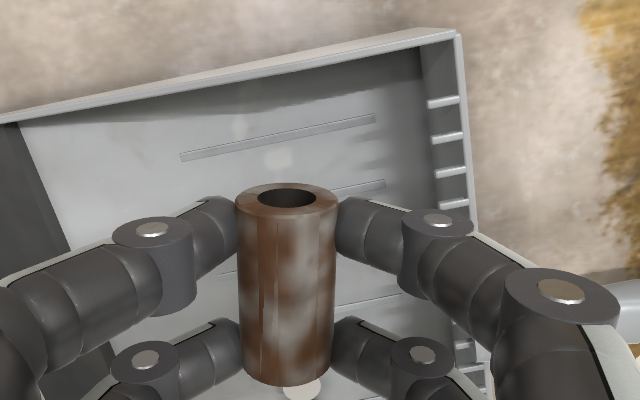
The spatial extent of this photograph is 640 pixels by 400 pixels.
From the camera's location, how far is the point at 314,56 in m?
0.159

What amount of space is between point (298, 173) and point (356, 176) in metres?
0.026

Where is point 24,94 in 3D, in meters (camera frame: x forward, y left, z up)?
(0.198, 0.121, 0.043)

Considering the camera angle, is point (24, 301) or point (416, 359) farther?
point (416, 359)

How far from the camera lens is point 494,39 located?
202mm

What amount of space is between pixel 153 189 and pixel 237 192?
36mm

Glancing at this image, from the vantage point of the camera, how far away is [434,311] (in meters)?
0.243

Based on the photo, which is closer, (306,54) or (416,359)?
(416,359)

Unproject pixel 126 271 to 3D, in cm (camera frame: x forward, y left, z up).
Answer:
(9.0, 3.6, -1.3)

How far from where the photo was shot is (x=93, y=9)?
189 mm

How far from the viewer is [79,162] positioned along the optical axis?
205 millimetres

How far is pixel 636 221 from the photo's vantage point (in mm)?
236

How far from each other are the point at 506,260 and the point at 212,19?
0.153 meters

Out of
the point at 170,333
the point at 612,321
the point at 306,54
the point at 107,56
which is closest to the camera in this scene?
the point at 612,321

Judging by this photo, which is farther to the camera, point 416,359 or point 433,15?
point 433,15

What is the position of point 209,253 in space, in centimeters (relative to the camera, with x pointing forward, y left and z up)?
(10.8, 2.5, -1.2)

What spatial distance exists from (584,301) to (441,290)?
0.026 metres

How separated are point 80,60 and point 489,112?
0.567 ft

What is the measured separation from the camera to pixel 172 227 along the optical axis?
10.3 cm

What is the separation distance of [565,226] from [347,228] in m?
0.162

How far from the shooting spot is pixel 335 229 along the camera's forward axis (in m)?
0.120

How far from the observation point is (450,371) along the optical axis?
0.385 ft

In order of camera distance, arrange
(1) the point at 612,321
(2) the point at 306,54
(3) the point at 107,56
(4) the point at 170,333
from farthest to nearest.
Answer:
(4) the point at 170,333, (3) the point at 107,56, (2) the point at 306,54, (1) the point at 612,321
